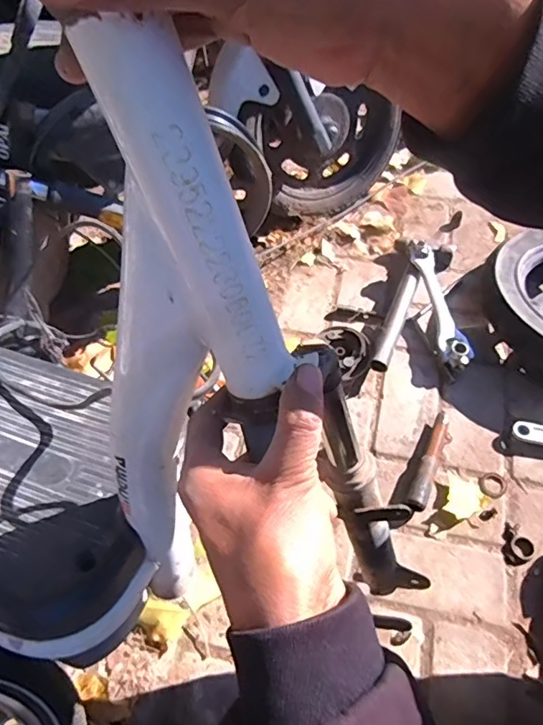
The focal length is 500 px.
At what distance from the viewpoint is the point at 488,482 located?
2.389 feet

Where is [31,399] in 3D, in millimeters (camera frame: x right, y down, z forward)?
(-259, 40, 549)

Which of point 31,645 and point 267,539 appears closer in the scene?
point 267,539

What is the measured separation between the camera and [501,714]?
579mm

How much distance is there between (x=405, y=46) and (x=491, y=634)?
2.221ft

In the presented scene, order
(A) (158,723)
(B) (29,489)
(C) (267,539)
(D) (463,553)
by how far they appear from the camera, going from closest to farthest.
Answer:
(C) (267,539) < (B) (29,489) < (A) (158,723) < (D) (463,553)

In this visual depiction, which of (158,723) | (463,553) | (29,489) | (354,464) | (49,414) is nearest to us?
(354,464)

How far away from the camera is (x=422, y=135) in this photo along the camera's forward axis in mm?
228

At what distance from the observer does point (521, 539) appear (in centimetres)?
68.2

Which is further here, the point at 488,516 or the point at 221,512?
the point at 488,516

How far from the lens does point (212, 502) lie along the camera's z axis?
241mm

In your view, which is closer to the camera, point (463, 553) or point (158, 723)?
point (158, 723)

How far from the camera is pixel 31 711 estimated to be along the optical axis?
1.630 feet

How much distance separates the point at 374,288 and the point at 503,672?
24.10 inches

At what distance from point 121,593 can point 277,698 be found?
29.7 cm

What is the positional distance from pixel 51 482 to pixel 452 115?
44.4cm

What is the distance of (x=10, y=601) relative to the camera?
1.333ft

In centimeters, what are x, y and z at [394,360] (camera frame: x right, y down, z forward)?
(20.5, -0.3, 84.1)

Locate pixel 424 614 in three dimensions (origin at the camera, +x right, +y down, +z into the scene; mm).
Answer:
(196, 322, 647)

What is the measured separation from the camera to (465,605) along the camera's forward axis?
64.9cm

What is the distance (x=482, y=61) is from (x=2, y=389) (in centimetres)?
54.5

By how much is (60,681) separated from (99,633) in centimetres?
13.6

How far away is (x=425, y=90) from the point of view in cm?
20.0
